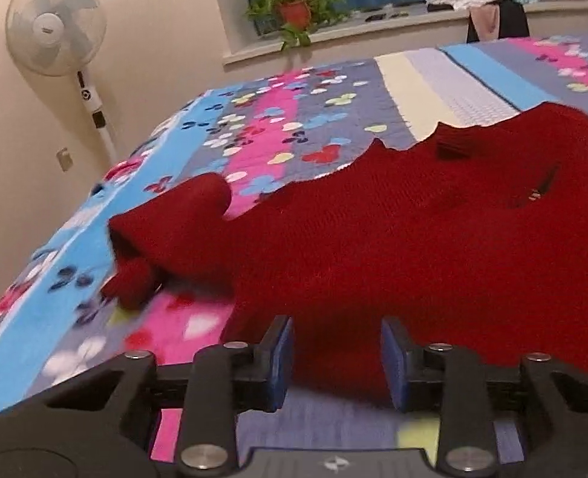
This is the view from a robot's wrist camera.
What's the distance from my viewpoint to the point at (126, 312)? Give it in millimeters. Number only.
=> 452
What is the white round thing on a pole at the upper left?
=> A standing fan
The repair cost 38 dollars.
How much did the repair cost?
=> The repair cost 38 dollars.
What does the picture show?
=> A dark red garment lies on a colorful floral bedspread in front of a black gripper, with a fan and a windowsill behind.
How far back from the point at (26, 380) is the point at (82, 270) along the optical axis? Give it in millimeters. Number only.
=> 167
What distance is the bed at (443, 85) from the camera at? Give it in millimeters. Number only.
=> 880
Along the viewing direction, how far away is the point at (213, 303)? Give it in millimeters. Number only.
=> 432
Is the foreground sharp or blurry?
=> Somewhat blurry
